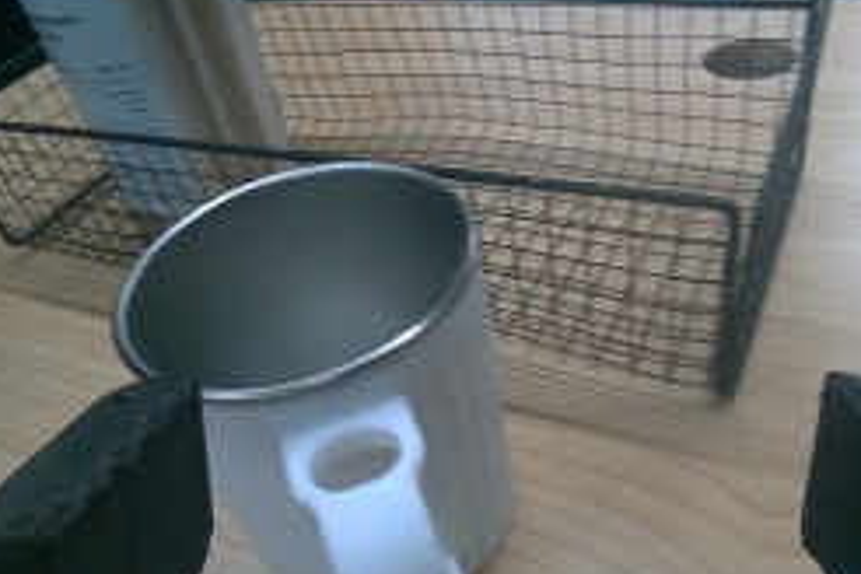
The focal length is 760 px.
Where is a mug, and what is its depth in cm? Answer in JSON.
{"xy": [355, 421], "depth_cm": 15.1}
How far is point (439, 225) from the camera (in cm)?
19.5
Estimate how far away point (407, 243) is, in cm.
20.8
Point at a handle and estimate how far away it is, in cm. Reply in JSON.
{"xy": [379, 530], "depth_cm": 13.6}
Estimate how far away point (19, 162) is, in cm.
50.2
